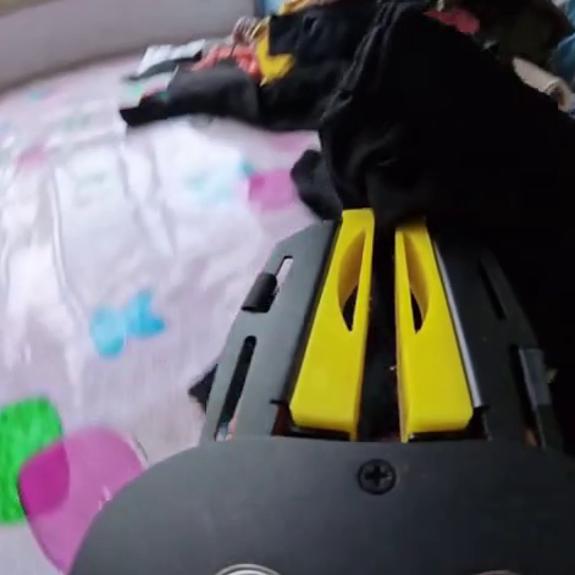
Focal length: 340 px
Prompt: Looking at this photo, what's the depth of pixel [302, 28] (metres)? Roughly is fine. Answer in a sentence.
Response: The estimated depth of pixel [302, 28] from the camera is 0.84 metres.

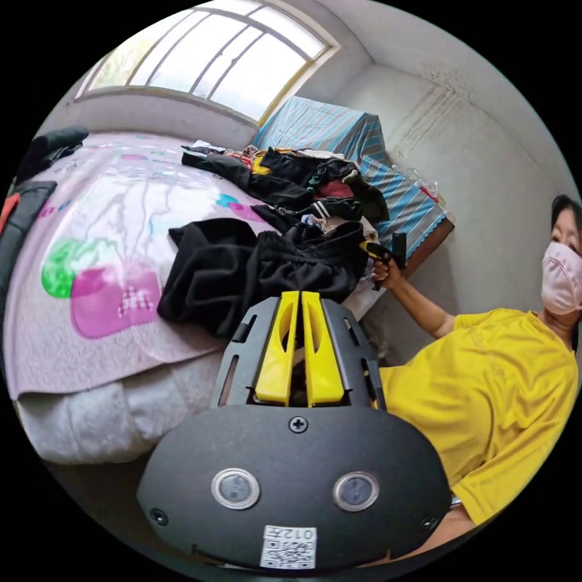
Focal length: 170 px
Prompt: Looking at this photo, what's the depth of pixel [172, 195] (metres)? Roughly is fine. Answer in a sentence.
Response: The estimated depth of pixel [172, 195] from the camera is 0.41 metres.

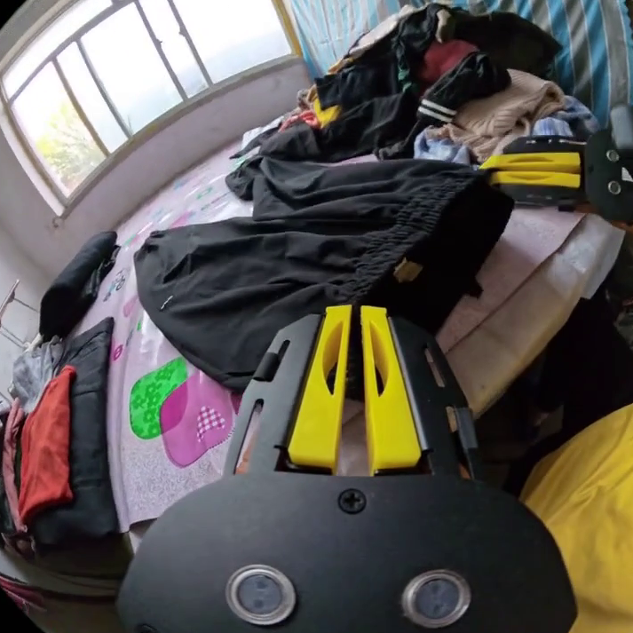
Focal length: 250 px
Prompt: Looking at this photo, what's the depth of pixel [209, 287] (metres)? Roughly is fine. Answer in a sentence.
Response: The estimated depth of pixel [209, 287] from the camera is 0.51 metres.

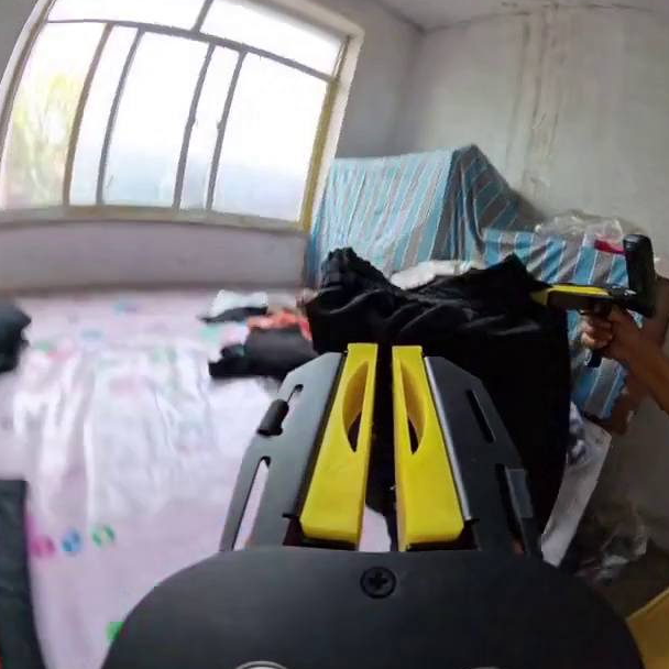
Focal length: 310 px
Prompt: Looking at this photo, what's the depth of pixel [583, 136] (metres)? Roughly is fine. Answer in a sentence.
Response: The estimated depth of pixel [583, 136] from the camera is 1.40 metres.

